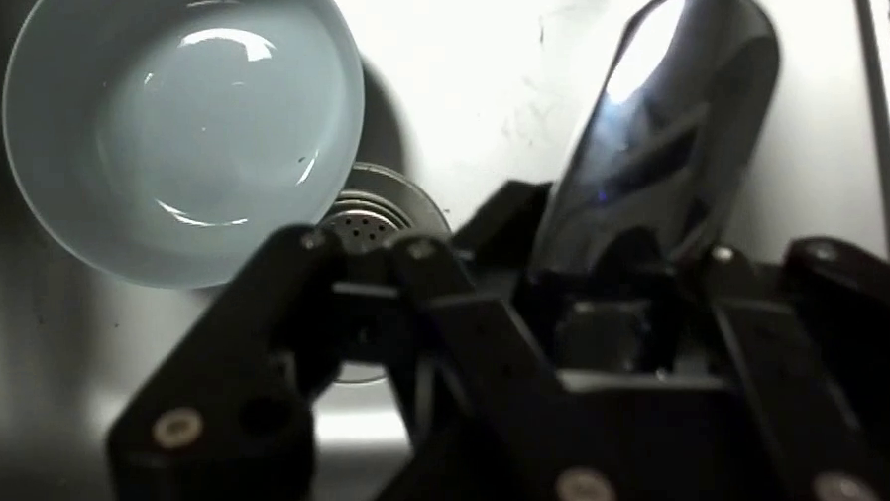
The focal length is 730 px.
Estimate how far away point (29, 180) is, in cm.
36.3
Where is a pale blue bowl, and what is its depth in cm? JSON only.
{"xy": [183, 99], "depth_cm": 42.1}
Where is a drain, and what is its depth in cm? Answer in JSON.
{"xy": [364, 223], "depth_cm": 41.2}
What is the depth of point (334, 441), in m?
0.106
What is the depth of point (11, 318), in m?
0.397
